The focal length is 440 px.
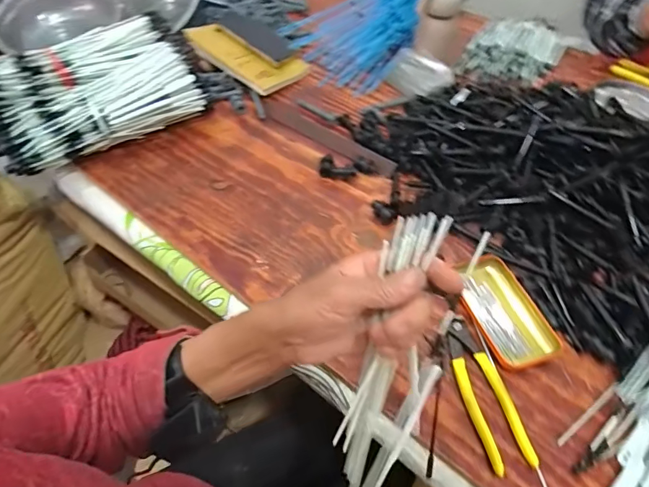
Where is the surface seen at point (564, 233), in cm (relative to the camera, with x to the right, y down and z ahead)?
(33.4, -1.3, 61.9)

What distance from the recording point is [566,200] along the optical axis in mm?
634

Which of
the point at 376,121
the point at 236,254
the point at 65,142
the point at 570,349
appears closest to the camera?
the point at 570,349

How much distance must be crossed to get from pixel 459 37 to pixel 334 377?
2.951ft

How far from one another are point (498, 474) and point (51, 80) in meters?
0.86

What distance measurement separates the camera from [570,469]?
44.3 cm

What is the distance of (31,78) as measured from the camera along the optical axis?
728 millimetres

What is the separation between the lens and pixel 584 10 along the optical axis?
112.0 centimetres

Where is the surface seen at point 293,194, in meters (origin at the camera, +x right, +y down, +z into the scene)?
(-0.048, -0.075, 0.685)

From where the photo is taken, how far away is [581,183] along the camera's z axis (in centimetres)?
62.2

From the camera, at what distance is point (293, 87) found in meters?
0.90

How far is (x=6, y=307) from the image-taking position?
94.5cm

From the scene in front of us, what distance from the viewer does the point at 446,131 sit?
723mm

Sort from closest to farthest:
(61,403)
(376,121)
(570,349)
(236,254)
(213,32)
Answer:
(61,403)
(570,349)
(236,254)
(376,121)
(213,32)

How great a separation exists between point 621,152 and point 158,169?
2.345 feet

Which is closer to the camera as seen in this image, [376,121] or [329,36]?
[376,121]

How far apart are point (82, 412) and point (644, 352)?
0.58 metres

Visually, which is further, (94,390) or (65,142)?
(65,142)

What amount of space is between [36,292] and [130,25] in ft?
2.00

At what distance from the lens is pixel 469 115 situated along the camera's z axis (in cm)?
73.9

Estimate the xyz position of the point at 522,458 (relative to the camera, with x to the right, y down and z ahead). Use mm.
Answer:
(200, 216, 448)

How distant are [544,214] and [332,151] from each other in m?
0.34

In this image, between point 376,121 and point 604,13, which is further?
point 604,13
